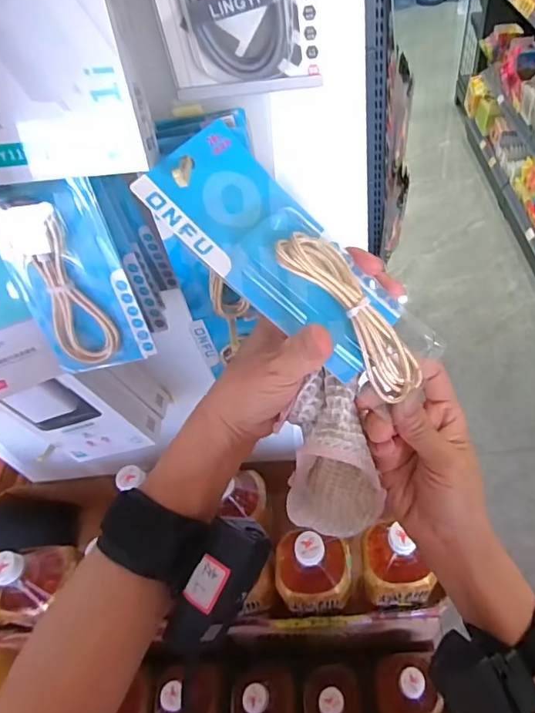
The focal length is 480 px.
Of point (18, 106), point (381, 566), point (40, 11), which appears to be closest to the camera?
point (40, 11)

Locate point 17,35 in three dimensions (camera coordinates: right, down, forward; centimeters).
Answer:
(-11.3, -14.8, 22.6)

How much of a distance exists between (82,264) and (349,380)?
189 mm

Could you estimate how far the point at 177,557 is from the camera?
0.934 ft

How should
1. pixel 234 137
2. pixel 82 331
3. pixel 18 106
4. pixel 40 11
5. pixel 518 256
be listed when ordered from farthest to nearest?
pixel 518 256
pixel 82 331
pixel 234 137
pixel 18 106
pixel 40 11

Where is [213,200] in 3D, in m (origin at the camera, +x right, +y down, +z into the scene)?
(-0.029, -0.091, 0.273)

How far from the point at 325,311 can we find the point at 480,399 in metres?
1.545

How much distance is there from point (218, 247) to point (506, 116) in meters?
2.489

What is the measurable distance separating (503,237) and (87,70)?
7.384 ft

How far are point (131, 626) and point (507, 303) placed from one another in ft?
6.833

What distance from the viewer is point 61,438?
51.9 centimetres

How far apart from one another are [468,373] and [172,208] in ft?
5.259

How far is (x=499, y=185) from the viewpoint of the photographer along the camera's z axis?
2156 millimetres

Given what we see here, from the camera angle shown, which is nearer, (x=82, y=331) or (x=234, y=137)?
(x=234, y=137)

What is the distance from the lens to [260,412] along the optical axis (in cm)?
28.4

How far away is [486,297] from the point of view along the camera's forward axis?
1.996 meters

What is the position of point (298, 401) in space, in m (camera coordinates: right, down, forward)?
(0.020, 0.025, 0.278)

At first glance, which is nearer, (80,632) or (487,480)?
(80,632)

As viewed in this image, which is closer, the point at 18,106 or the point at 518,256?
the point at 18,106

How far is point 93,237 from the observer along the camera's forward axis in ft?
1.041

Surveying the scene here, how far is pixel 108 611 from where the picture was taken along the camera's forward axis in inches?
10.77

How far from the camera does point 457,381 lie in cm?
164.6

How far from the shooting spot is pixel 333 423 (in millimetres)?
258
